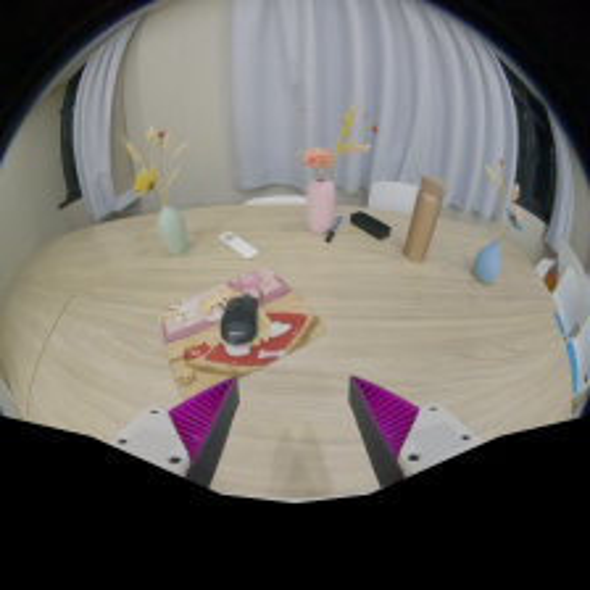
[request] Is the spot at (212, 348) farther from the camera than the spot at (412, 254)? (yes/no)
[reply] no
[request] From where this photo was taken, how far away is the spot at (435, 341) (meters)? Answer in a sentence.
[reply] The camera is 0.354 meters from the spot at (435, 341).
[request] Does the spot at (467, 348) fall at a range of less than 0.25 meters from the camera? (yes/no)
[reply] no
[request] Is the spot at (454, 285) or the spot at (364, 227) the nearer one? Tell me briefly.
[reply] Going with the spot at (454, 285).
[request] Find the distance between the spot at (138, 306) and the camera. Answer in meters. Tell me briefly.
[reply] Roughly 0.411 meters.
